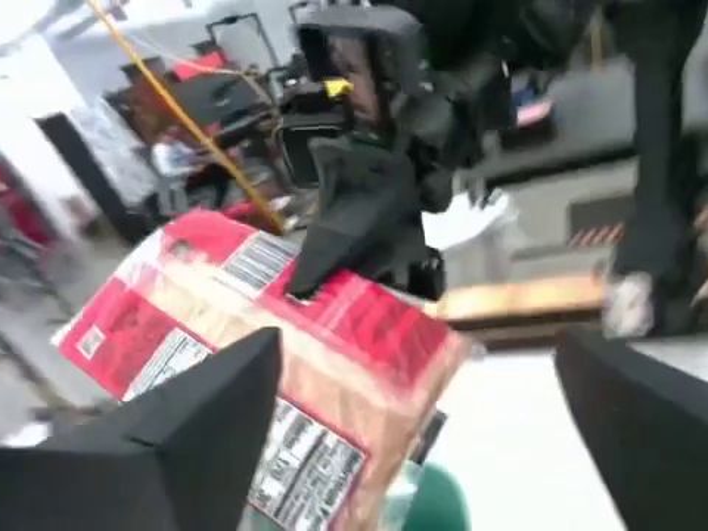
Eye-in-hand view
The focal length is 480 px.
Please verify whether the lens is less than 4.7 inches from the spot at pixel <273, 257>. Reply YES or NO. NO
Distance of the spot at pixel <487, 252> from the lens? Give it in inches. About 60.4 inches from the camera.
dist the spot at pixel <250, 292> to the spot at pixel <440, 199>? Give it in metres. Best guess: 0.111 metres.
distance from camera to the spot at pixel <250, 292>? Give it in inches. It's roughly 8.6 inches from the lens.
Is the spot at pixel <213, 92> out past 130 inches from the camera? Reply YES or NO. YES
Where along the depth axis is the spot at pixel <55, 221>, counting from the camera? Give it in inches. Estimated at 166.1 inches.
